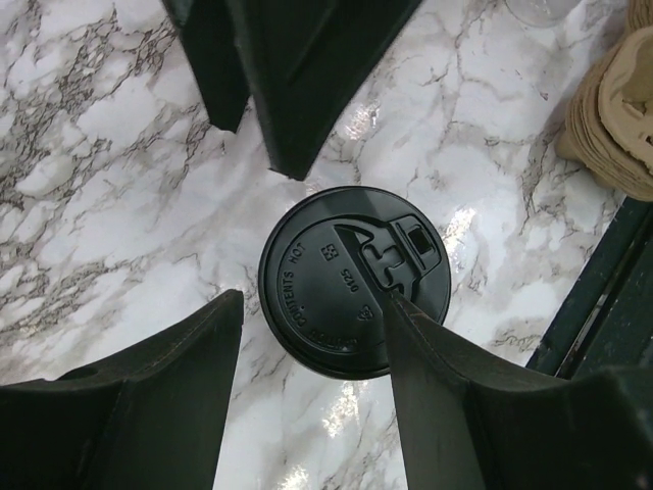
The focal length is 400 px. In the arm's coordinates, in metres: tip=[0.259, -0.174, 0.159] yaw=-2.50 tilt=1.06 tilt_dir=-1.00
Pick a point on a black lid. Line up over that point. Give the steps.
Black lid: at (350, 245)
Where the gripper would land: (307, 303)
Error right in the picture ≈ 0.019 m
Error up in the picture ≈ 0.026 m
Picture right, in the arm's axes = (cos(yaw), sin(yaw)) = (cos(-2.50), sin(-2.50)) = (-0.801, -0.598)
Picture up, in the arm's axes = (-sin(yaw), cos(yaw)) = (0.598, -0.801)
Move = error right × picture right + error up × picture up = 0.019 × (-0.801, -0.598) + 0.026 × (0.598, -0.801) = (0.000, -0.032) m
Goal = tip + move = (0.259, -0.174) + (0.000, -0.032) = (0.259, -0.206) m
Distance to move = √(0.000² + (-0.032)²) = 0.032 m
Lined up before the move (within 0.02 m)? 0.032 ≥ 0.02, so no
